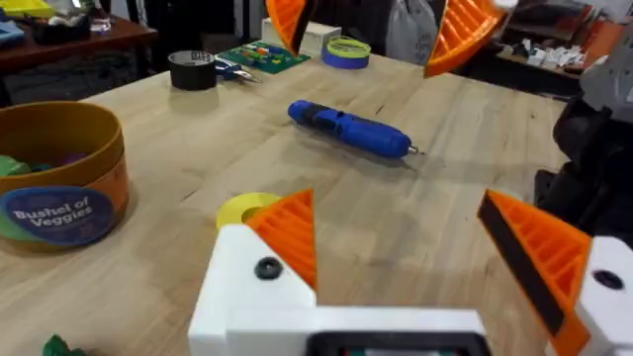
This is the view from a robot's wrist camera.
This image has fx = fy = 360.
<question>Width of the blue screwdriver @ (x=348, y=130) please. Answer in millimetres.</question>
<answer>45</answer>
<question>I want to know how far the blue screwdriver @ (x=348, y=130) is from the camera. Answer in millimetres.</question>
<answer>546</answer>
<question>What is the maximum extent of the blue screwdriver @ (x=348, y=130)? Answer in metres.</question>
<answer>0.218</answer>
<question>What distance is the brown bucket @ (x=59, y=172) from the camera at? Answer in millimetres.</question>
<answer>292</answer>
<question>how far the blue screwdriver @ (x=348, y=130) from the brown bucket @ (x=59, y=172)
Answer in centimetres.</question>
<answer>36.9</answer>
